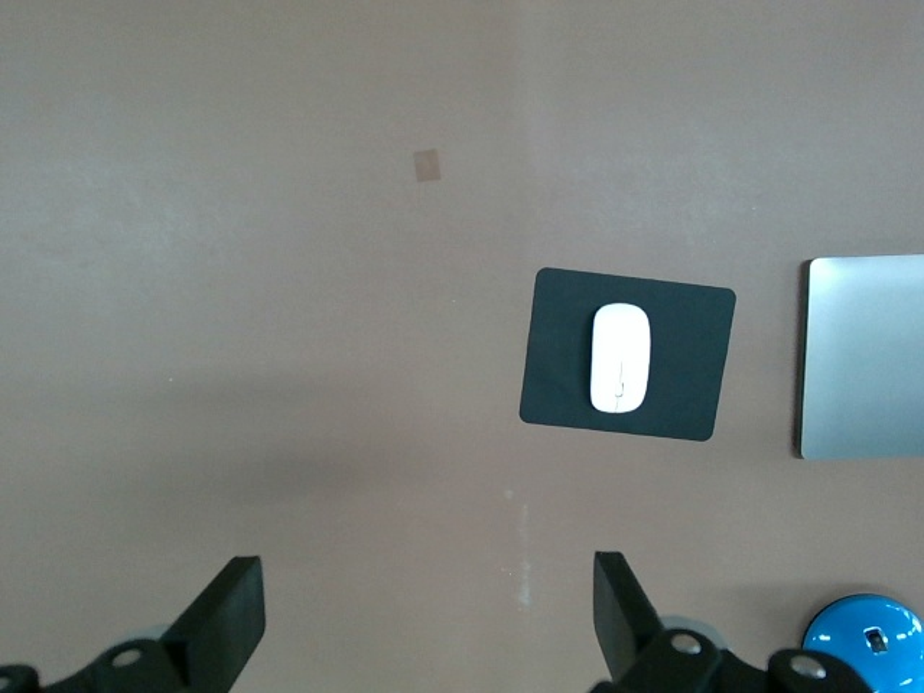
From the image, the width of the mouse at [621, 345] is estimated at 0.06 m.
